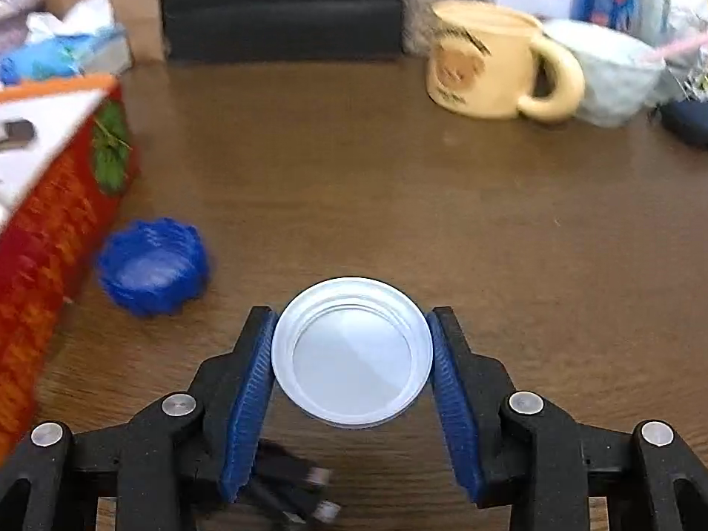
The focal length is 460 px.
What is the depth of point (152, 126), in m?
0.35
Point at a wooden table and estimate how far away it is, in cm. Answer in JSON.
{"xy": [545, 258], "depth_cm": 22.8}
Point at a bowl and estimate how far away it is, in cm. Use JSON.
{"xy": [611, 73], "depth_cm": 31.3}
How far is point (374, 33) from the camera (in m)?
0.45
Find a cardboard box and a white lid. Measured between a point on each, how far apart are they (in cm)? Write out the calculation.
Cardboard box: pixel (11, 318), depth ≈ 14.0 cm
White lid: pixel (351, 363), depth ≈ 10.2 cm
Offset in the image plane ≈ 13.6 cm
Depth offset = 14.0 − 10.2 = 3.8 cm
Total distance = √(offset in the image plane² + depth offset²) = √(13.6² + 3.8²) = 14.1 cm
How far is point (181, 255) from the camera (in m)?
0.21
